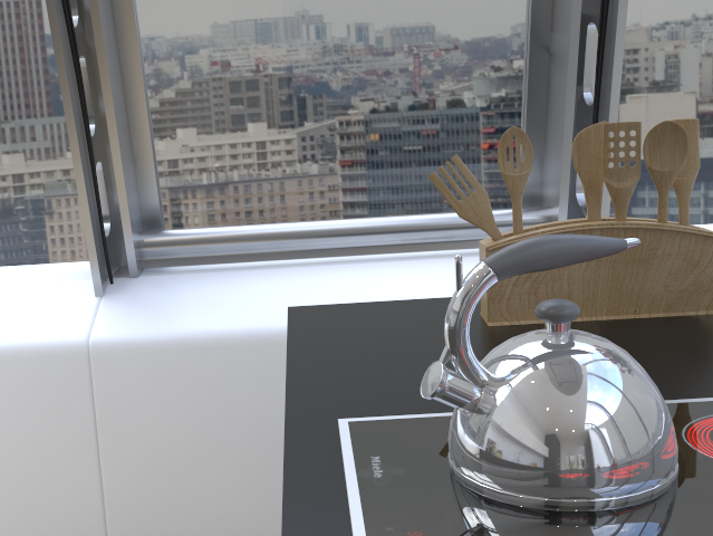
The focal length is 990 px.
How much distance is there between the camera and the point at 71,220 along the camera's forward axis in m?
2.87

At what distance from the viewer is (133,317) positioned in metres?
2.55

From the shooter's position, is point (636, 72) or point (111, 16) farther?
point (636, 72)

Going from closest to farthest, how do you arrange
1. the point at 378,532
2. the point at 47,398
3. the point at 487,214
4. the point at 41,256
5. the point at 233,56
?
the point at 378,532
the point at 487,214
the point at 47,398
the point at 233,56
the point at 41,256

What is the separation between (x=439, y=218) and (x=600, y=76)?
0.59 m

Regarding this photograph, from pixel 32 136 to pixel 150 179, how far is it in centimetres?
35

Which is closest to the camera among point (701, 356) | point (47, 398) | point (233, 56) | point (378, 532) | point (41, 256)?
point (378, 532)

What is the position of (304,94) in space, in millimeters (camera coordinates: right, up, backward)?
(-146, 484, -2747)

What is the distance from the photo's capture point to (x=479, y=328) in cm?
153

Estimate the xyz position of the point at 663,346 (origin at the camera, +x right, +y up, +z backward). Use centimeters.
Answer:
(42, -11, -140)

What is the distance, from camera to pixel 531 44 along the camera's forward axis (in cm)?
271

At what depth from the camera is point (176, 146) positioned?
279 cm

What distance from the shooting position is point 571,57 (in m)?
2.54

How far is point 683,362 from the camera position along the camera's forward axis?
4.34ft

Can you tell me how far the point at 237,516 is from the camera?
256 cm

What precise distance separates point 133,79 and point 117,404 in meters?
0.88

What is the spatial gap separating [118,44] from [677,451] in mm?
2050

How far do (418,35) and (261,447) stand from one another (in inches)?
46.3

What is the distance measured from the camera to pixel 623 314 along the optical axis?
1.56 metres

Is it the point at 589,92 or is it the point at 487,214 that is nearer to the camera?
the point at 487,214

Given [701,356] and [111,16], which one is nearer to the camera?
[701,356]

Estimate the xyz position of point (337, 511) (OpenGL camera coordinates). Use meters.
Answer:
(-0.02, -0.22, -0.91)

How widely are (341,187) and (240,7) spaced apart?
23.4 inches
